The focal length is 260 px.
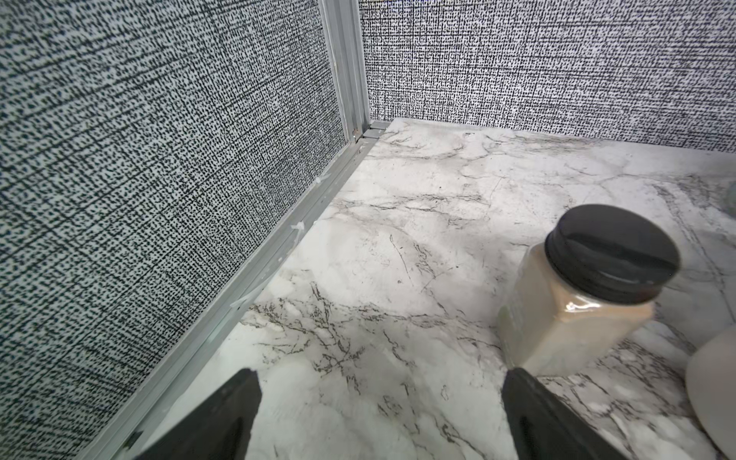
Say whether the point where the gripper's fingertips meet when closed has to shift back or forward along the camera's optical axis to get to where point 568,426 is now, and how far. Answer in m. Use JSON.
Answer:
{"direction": "back", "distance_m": 0.030}

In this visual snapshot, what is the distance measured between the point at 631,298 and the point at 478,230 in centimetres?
15.7

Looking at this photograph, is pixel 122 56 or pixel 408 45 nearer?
pixel 122 56

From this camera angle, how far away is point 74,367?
0.637 ft

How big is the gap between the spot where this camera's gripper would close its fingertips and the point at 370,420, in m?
0.09

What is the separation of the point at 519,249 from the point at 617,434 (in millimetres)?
129

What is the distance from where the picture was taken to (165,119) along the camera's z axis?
0.21 metres

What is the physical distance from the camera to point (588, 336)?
120 millimetres

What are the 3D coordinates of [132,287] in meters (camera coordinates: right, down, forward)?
(-0.207, 0.042, 0.218)

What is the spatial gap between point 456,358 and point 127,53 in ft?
1.02

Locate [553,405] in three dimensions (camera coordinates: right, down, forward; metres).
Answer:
(0.049, 0.045, 0.072)

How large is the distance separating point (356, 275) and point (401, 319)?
56 millimetres

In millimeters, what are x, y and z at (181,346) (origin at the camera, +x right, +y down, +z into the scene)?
(-194, 104, 255)

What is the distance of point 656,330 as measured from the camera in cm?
18.0

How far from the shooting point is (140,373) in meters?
0.24

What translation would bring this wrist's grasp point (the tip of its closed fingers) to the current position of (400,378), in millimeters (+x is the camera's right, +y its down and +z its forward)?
(16, 41, 80)

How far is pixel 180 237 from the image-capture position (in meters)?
0.24

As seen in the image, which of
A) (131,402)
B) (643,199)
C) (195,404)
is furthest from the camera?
(643,199)

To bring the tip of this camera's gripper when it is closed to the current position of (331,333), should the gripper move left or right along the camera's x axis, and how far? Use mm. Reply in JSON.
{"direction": "left", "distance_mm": 35}

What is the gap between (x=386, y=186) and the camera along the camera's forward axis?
311 millimetres

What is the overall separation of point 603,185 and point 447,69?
25.0 cm

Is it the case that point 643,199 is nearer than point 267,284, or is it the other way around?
point 267,284

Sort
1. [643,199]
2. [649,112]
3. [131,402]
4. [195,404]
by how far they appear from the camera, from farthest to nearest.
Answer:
1. [649,112]
2. [643,199]
3. [131,402]
4. [195,404]

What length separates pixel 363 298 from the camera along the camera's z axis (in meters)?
0.22

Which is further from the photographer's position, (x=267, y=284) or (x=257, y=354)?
(x=267, y=284)

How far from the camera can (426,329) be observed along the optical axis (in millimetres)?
196

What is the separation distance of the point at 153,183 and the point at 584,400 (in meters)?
0.35
